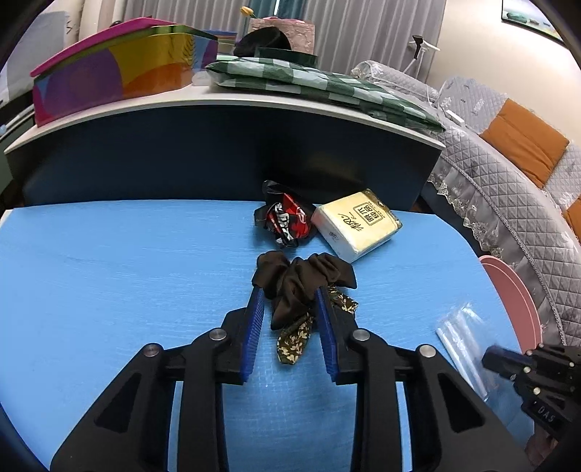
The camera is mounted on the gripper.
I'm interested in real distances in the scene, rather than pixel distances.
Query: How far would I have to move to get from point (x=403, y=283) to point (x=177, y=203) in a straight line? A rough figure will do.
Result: 23 cm
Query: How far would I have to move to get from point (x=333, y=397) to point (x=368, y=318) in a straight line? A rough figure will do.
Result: 6 cm
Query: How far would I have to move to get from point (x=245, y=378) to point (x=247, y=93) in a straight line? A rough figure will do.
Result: 20 cm
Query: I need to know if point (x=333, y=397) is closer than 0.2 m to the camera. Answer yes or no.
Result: yes
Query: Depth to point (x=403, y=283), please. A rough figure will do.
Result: 18 cm
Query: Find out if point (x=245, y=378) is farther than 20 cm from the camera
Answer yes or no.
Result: no
